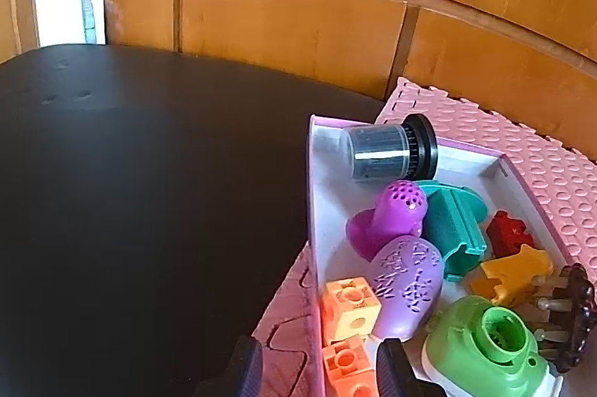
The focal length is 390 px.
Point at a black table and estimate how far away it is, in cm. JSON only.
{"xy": [65, 214], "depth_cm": 27.6}
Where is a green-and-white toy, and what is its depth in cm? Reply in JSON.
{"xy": [493, 360], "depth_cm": 16.5}
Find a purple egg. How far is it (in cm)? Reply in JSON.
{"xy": [407, 290], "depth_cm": 19.5}
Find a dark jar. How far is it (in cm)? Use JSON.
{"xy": [385, 150], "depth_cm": 27.4}
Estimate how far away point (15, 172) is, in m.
0.309
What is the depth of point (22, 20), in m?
1.151
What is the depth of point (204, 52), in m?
0.592
